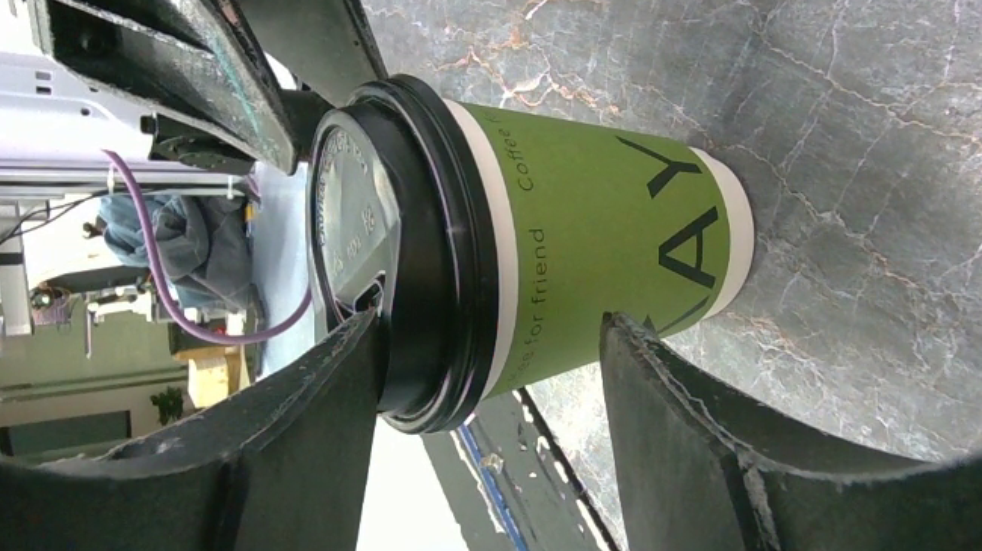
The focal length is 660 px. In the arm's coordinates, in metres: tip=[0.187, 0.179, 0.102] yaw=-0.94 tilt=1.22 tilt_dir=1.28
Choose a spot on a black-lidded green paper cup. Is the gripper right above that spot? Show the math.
Black-lidded green paper cup: pixel (526, 222)
Where the gripper would land: (491, 324)
Error right in the picture ≈ 0.006 m
Error up in the picture ≈ 0.023 m
Picture right, in the arm's axes = (cos(yaw), sin(yaw)) = (cos(-0.94), sin(-0.94)) = (0.590, -0.808)
Picture up, in the arm's axes = (-sin(yaw), cos(yaw)) = (0.808, 0.590)
Move = error right * picture right + error up * picture up = 0.006 * (0.590, -0.808) + 0.023 * (0.808, 0.590) = (0.022, 0.009) m
Target = tip + move = (0.187, 0.179) + (0.022, 0.009) = (0.209, 0.188) m
Length of the move = sqrt(0.022^2 + 0.009^2) = 0.024 m
Lined up (within 0.02 m)? 0.024 >= 0.02, so no
